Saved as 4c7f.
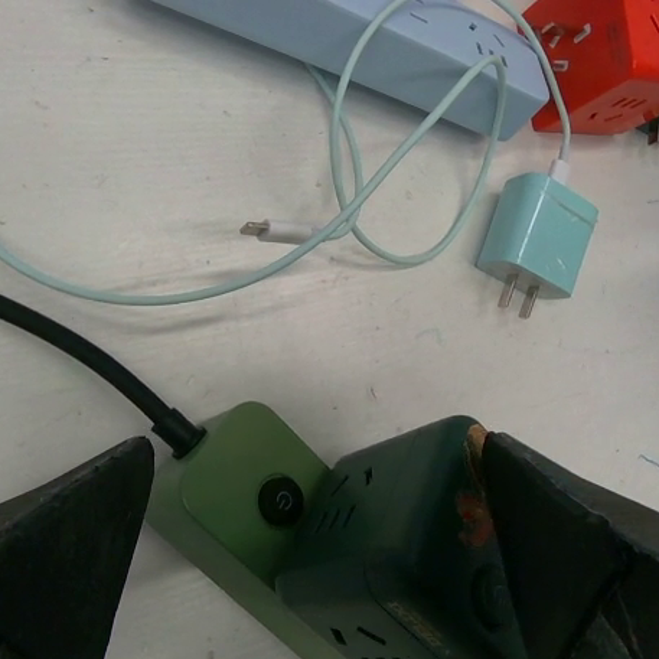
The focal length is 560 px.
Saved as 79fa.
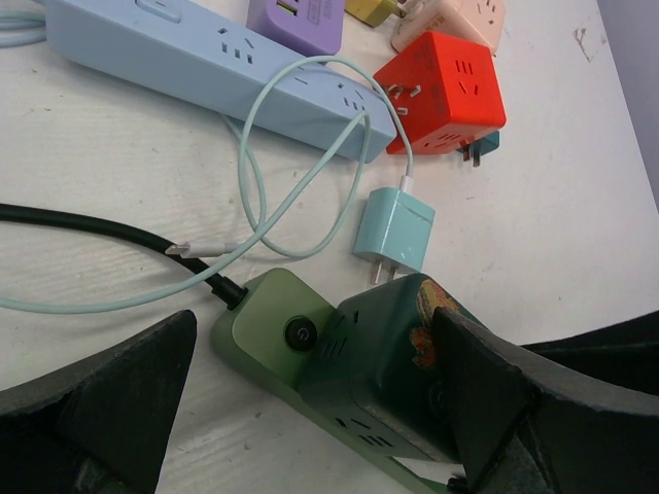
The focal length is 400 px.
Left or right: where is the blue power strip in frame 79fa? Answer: Left.
